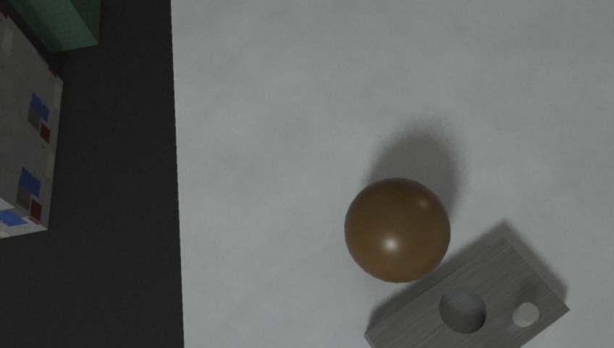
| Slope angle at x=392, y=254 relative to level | 50° |
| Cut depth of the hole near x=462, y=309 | 1.3 centimetres |
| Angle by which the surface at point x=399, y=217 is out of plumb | 81° |
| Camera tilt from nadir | 29° |
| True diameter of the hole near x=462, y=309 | 2.9 centimetres |
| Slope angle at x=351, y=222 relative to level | 61° |
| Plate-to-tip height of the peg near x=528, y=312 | 1.4 centimetres |
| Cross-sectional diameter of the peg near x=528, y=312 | 1.1 centimetres |
